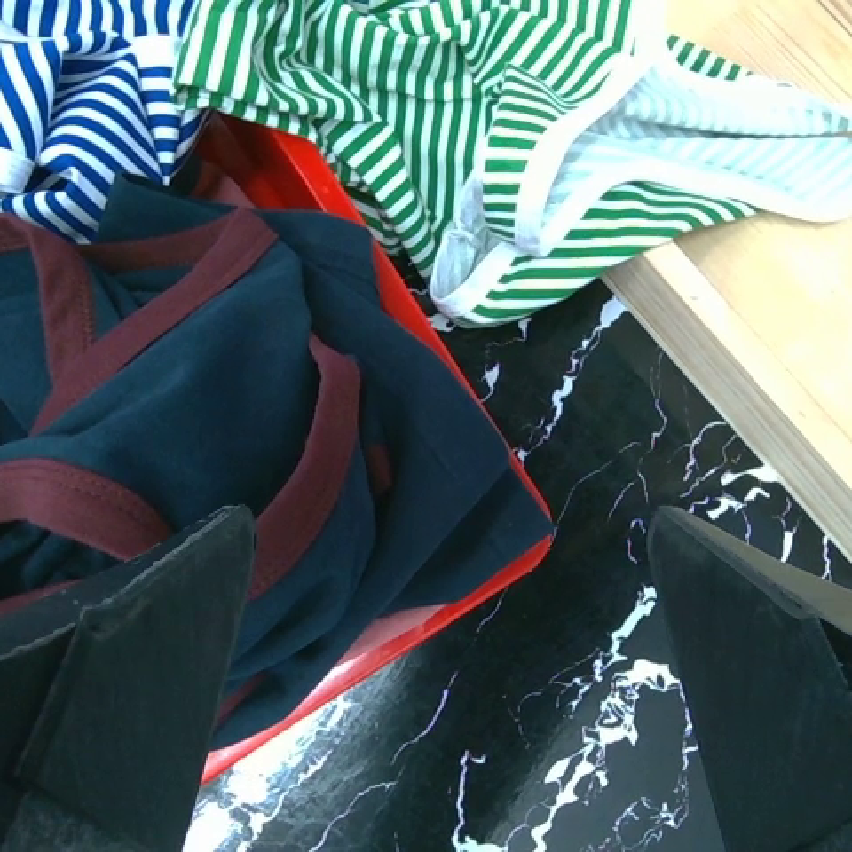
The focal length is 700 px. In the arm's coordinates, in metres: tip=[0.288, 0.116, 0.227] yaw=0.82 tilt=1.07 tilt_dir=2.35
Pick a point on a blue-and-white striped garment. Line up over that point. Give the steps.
Blue-and-white striped garment: at (34, 123)
Spot straight below the gripper: (434, 541)
Gap right in the image ≈ -0.148 m
Gap up in the image ≈ 0.154 m
Image right, in the arm's axes = (cos(yaw), sin(yaw)) = (cos(0.82), sin(0.82)) = (0.682, 0.731)
Image up, in the arm's axes = (-sin(yaw), cos(yaw)) = (-0.731, 0.682)
Move = gap right × image right + gap up × image up = -0.148 × (0.682, 0.731) + 0.154 × (-0.731, 0.682) = (-0.214, -0.003) m
New position = tip + move = (0.288, 0.116) + (-0.214, -0.003) = (0.074, 0.113) m
Distance to move = √((-0.214)² + (-0.003)²) = 0.214 m
Already lined up (within 0.02 m)? 0.214 ≥ 0.02, so no
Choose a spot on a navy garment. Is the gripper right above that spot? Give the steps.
Navy garment: at (270, 394)
Spot straight below the gripper: (434, 541)
Gap right in the image ≈ -0.051 m
Gap up in the image ≈ 0.044 m
Image right, in the arm's axes = (cos(yaw), sin(yaw)) = (cos(0.82), sin(0.82)) = (0.682, 0.731)
Image up, in the arm's axes = (-sin(yaw), cos(yaw)) = (-0.731, 0.682)
Move = gap right × image right + gap up × image up = -0.051 × (0.682, 0.731) + 0.044 × (-0.731, 0.682) = (-0.067, -0.007) m
New position = tip + move = (0.288, 0.116) + (-0.067, -0.007) = (0.221, 0.109) m
Distance to move = √((-0.067)² + (-0.007)²) = 0.067 m
Lined up (within 0.02 m)? 0.067 ≥ 0.02, so no
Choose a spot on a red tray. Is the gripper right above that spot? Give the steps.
Red tray: at (279, 169)
Spot straight below the gripper: (434, 541)
Gap right in the image ≈ -0.068 m
Gap up in the image ≈ 0.170 m
Image right, in the arm's axes = (cos(yaw), sin(yaw)) = (cos(0.82), sin(0.82)) = (0.682, 0.731)
Image up, in the arm's axes = (-sin(yaw), cos(yaw)) = (-0.731, 0.682)
Move = gap right × image right + gap up × image up = -0.068 × (0.682, 0.731) + 0.170 × (-0.731, 0.682) = (-0.171, 0.066) m
New position = tip + move = (0.288, 0.116) + (-0.171, 0.066) = (0.117, 0.182) m
Distance to move = √((-0.171)² + 0.066²) = 0.183 m
Lined up (within 0.02 m)? 0.183 ≥ 0.02, so no
